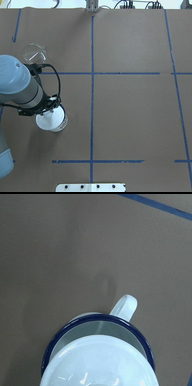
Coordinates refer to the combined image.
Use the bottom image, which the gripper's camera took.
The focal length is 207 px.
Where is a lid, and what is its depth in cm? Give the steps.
Position in the image: (100, 364)
Edge pixels: (48, 365), (150, 365)
Size in pixels = 150 - 48 = 102 px
Actual size ≈ 8.5 cm
Depth = focal length × actual size / size in pixels = 207 × 8.5 / 102 = 17.2 cm
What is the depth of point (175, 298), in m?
0.303
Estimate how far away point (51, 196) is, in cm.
29.9
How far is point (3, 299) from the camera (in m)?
0.294
